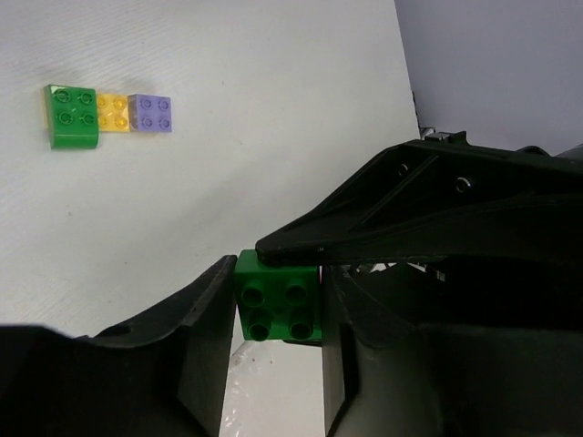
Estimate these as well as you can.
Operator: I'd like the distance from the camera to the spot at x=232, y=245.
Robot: 43.2 centimeters.
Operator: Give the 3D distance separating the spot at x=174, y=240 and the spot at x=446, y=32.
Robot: Roughly 59.0 centimeters.
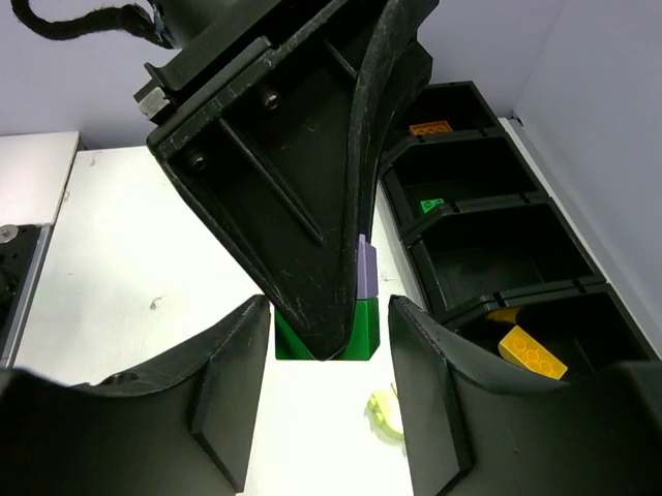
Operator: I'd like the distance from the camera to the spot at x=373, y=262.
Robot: 14.9 centimeters.
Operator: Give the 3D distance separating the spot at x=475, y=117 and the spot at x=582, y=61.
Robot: Roughly 16.0 centimeters.
